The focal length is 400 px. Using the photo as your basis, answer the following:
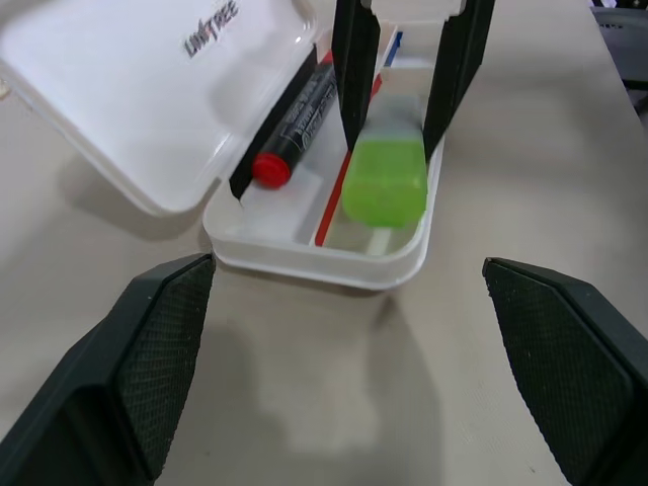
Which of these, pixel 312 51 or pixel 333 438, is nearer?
pixel 333 438

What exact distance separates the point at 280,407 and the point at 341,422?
0.066 ft

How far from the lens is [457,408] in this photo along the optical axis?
0.125 m

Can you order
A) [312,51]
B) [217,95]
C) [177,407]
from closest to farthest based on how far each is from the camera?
[177,407]
[217,95]
[312,51]

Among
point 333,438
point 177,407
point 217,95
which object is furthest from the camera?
point 217,95

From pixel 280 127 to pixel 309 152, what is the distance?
0.021m

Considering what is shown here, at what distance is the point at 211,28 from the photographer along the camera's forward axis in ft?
0.560

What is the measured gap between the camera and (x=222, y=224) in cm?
16.0

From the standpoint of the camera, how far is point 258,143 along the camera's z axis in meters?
0.180

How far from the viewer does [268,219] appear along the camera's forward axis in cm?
17.4

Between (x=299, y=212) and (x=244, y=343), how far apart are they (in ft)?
0.203

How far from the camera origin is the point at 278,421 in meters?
0.126

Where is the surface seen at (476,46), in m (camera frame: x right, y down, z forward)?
(0.052, -0.068, 0.135)

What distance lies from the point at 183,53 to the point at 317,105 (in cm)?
6.9

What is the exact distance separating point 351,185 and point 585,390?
89mm

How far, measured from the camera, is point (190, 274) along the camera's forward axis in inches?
3.37

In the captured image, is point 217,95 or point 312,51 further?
point 312,51

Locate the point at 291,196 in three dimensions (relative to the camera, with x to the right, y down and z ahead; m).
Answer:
(-0.015, -0.022, 0.183)

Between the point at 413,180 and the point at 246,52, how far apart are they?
0.379 ft

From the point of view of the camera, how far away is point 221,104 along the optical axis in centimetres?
17.2

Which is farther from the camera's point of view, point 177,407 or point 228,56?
point 228,56

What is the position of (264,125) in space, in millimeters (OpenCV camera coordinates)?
(-27, -56, 186)

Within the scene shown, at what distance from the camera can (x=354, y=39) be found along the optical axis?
0.474ft
